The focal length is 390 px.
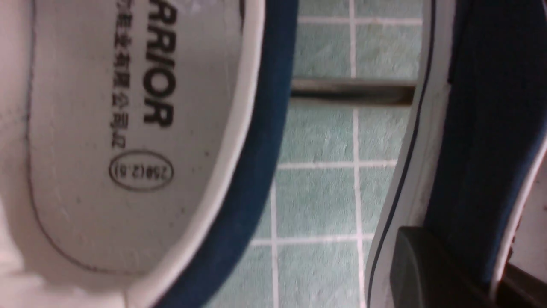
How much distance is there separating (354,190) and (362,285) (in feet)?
0.172

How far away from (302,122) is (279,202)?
0.150 feet

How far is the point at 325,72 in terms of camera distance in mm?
219

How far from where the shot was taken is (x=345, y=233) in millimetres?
214

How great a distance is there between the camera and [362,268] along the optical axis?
8.43 inches

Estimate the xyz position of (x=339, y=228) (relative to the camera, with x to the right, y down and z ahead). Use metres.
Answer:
(0.036, 0.039, 0.214)

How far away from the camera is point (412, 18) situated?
22.7 centimetres

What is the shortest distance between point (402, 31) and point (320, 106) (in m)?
0.067

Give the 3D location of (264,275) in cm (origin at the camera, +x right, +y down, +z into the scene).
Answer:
(-0.6, 6.3, 20.7)

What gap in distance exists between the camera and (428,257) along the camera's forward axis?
0.096 m

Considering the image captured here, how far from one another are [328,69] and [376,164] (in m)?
0.060

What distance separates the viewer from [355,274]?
8.40 inches

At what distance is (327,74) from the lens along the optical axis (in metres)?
0.219

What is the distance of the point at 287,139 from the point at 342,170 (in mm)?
36

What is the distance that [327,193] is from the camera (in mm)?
215

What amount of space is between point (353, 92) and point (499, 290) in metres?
0.149

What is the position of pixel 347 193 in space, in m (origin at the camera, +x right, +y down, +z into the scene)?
(0.040, 0.019, 0.216)

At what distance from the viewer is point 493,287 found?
8.6 centimetres
